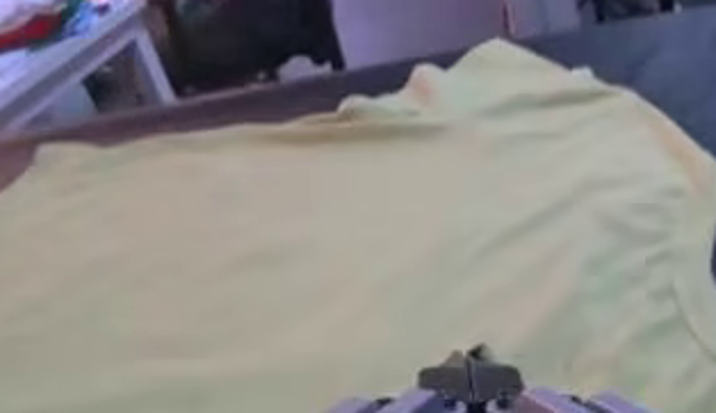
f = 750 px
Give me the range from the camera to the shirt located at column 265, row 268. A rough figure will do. Somewhere near 47 cm.
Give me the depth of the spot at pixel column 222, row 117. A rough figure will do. 70 cm or so.
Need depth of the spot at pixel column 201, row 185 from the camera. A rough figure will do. 59 cm or so.
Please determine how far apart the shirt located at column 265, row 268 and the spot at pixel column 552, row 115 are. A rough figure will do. I get 22 cm.
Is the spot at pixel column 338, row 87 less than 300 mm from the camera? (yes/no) No.
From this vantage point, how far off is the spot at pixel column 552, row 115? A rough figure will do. About 51 cm from the camera.
